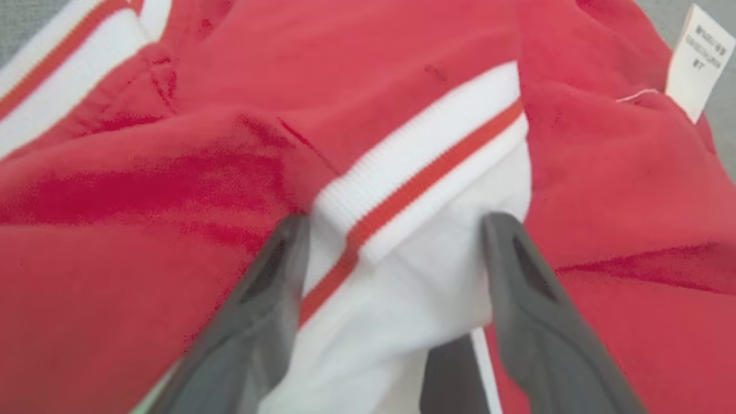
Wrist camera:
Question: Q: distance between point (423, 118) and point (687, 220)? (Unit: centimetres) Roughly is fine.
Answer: 8 cm

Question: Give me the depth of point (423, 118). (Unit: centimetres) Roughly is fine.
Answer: 11 cm

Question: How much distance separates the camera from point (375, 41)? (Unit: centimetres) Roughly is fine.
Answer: 13 cm

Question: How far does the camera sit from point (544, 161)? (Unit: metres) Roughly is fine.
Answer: 0.14 m

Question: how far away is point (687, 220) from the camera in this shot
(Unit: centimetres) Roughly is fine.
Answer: 14 cm

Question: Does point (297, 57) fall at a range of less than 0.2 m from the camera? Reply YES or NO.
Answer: YES

